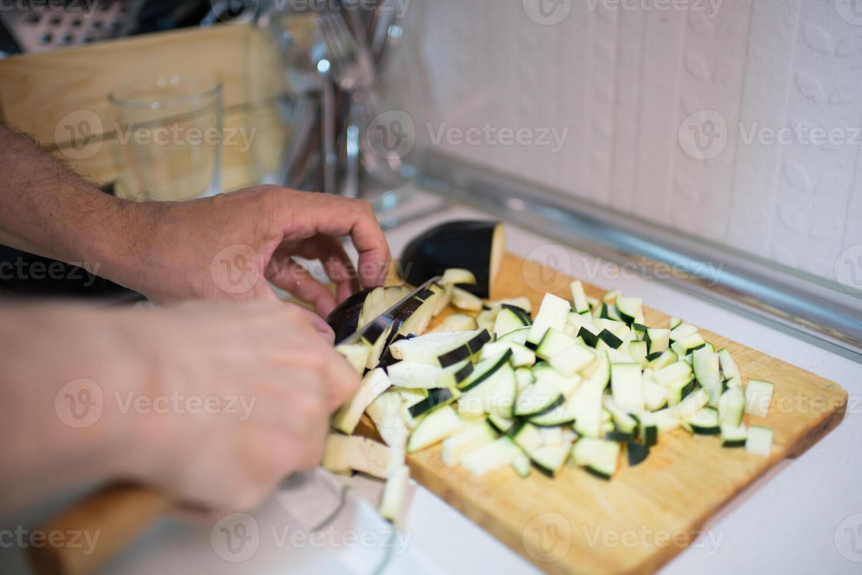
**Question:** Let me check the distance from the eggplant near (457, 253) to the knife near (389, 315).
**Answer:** about 10.6 cm

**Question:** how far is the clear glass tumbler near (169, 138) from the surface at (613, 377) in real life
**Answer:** about 40.2 cm

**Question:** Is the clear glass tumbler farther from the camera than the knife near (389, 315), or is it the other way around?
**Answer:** the clear glass tumbler

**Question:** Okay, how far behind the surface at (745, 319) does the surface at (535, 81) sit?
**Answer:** about 12.7 cm

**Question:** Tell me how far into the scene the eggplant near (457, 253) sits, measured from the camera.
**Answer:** about 69.4 cm

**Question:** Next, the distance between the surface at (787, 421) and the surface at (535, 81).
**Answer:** about 36.0 cm

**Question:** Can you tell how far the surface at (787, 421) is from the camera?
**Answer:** about 55.6 cm

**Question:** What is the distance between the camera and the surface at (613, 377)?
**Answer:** about 56.2 cm

